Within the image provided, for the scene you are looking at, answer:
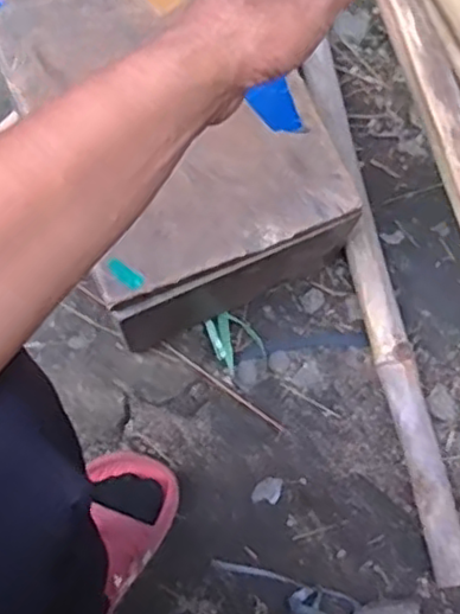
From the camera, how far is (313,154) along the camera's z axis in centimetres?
65.4

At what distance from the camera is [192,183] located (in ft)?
2.176

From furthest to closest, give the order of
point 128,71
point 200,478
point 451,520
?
1. point 200,478
2. point 451,520
3. point 128,71

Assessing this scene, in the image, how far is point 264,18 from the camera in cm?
38.0

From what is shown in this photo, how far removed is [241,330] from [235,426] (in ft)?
0.329

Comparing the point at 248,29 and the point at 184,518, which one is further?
the point at 184,518

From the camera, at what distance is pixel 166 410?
75.7cm

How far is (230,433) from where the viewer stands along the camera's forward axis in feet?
2.503

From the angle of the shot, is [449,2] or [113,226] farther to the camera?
[449,2]

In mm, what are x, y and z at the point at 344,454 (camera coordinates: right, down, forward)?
(118, 153, 755)

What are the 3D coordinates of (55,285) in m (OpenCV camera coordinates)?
(-0.080, -0.009, 0.349)

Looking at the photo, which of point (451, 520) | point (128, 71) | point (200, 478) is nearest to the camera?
point (128, 71)

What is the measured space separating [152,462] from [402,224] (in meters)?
0.366

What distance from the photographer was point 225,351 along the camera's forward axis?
77.5 centimetres

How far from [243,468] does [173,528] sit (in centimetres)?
9.3

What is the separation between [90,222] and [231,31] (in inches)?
4.60

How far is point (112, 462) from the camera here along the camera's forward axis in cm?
74.6

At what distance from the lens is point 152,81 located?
1.151 ft

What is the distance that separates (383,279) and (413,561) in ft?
0.928

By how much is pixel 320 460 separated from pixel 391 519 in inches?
3.62

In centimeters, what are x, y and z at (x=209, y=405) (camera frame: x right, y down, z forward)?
(-2.1, 10.4, 76.4)

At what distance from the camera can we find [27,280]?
33.0 cm

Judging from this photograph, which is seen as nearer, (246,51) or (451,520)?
(246,51)
